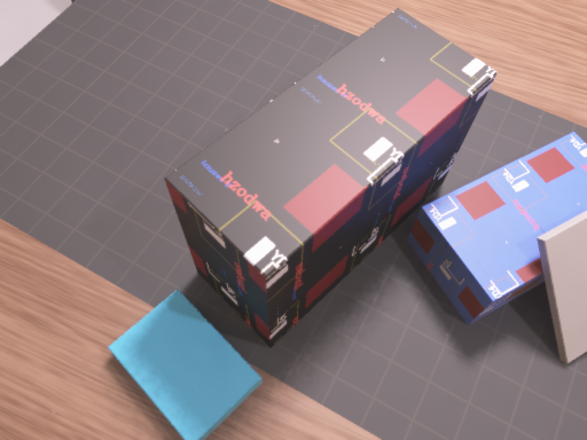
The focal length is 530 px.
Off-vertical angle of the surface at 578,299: 45°
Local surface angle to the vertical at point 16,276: 90°
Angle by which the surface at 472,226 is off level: 0°
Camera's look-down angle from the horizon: 61°
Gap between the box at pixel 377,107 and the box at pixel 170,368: 1.9 centimeters
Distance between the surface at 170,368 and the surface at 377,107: 20.4 centimeters
